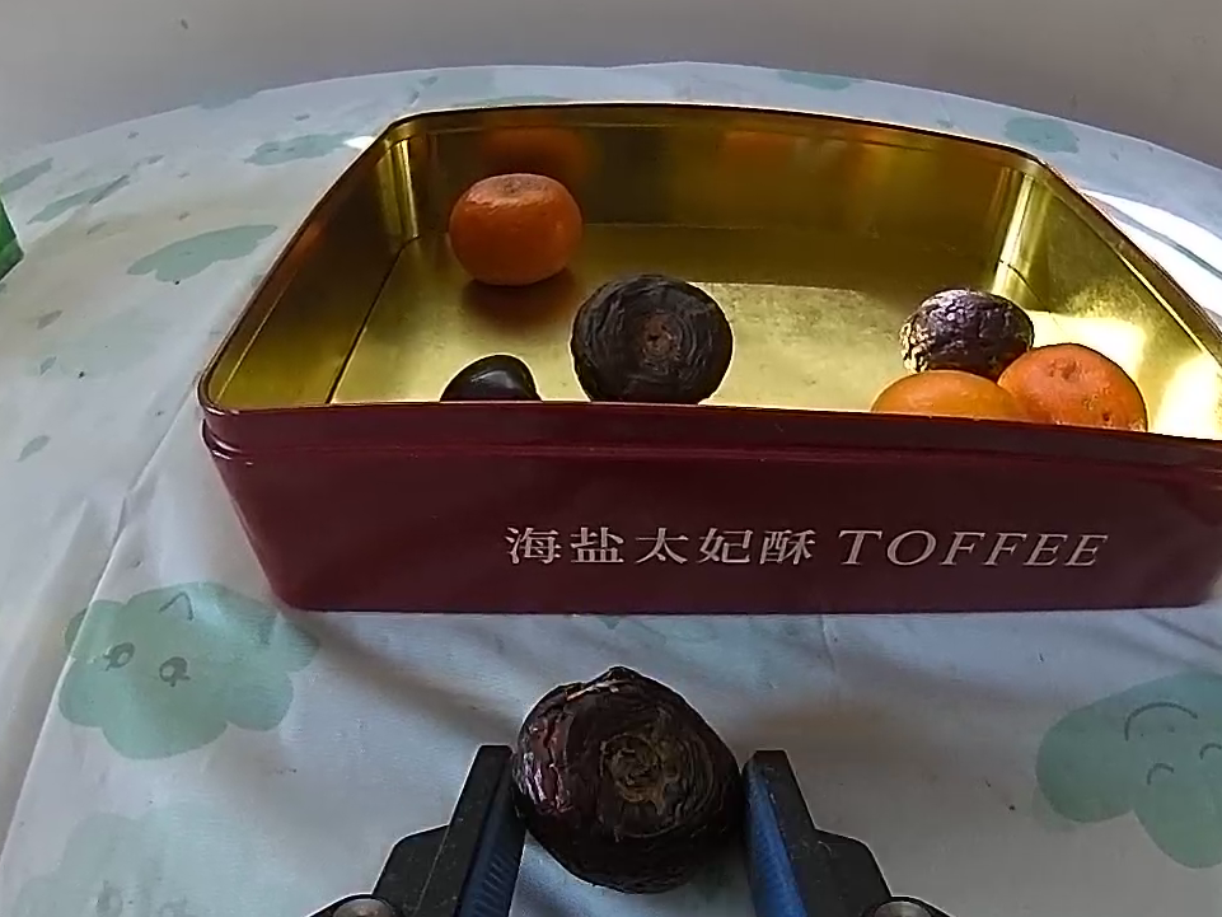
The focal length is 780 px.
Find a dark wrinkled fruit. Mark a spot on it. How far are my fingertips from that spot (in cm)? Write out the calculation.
Where the fingertips would meet: at (627, 768), depth ~ 13.1 cm
Dark wrinkled fruit: at (627, 786), depth ~ 10.5 cm
Forward = object depth - fingertip depth = 10.5 - 13.1 = -2.6 cm
Right of the fingertips ~ 0.0 cm
Down from the fingertips ~ -0.4 cm
Distance = sqrt(forward**2 + right**2 + down**2) = sqrt((-2.6)**2 + 0.0**2 + (-0.4)**2) = 2.6 cm
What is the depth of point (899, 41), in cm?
50.9
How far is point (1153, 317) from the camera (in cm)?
18.1
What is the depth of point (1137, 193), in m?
0.367
